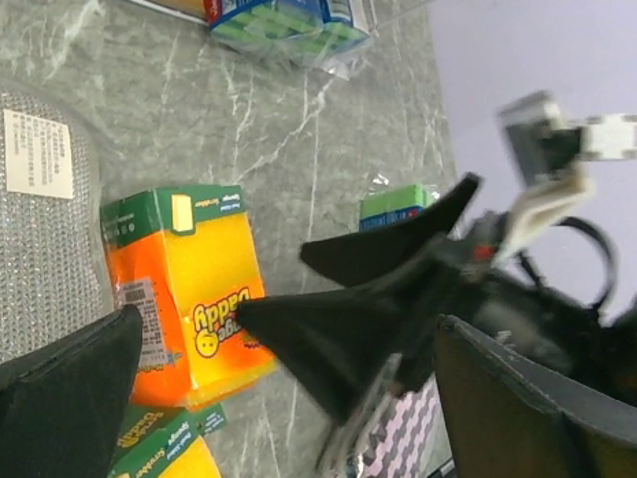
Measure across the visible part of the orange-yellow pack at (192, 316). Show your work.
True size ~ 12.3 cm
Opposite edges: (169, 188), (209, 403)
Size in pixels = sqrt((209 - 169)**2 + (403 - 188)**2) = 219 px
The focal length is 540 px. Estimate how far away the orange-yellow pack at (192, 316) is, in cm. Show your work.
Depth = focal length * true size / size in pixels = 540 * 12.3 / 219 = 30.3 cm
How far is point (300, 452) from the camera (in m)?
0.451
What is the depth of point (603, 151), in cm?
21.6
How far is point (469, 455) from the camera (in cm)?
11.6
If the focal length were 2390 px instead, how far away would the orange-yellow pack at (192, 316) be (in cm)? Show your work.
Depth = focal length * true size / size in pixels = 2390 * 12.3 / 219 = 134.2 cm
